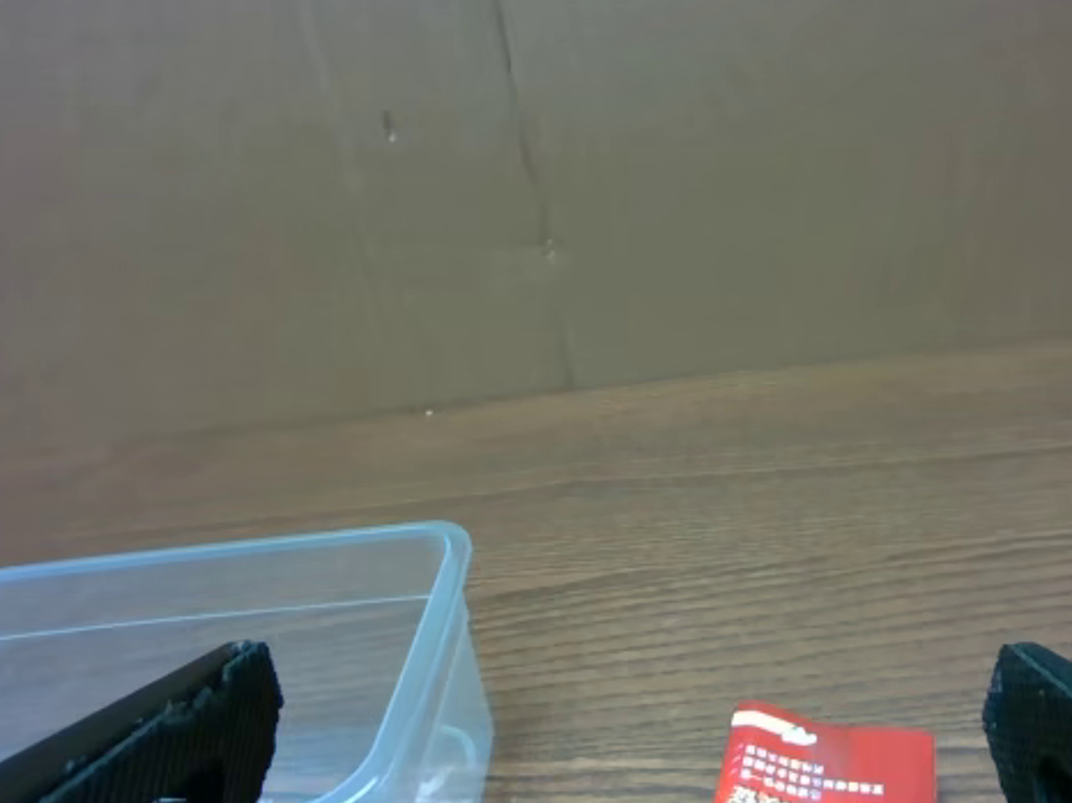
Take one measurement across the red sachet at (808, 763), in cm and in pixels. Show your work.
True size: about 7.1 cm
Edges: (723, 763), (935, 763)
Apparent size = 935 - 723 = 212 px
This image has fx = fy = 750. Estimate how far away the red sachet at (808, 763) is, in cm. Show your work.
Distance from the camera = focal length * true size / apparent size = 750 * 7.1 / 212 = 25.1 cm
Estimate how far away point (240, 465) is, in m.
0.62
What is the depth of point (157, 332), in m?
0.64
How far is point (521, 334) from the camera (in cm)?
62.4
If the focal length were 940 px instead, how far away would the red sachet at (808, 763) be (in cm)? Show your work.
Distance from the camera = focal length * true size / apparent size = 940 * 7.1 / 212 = 31.5 cm
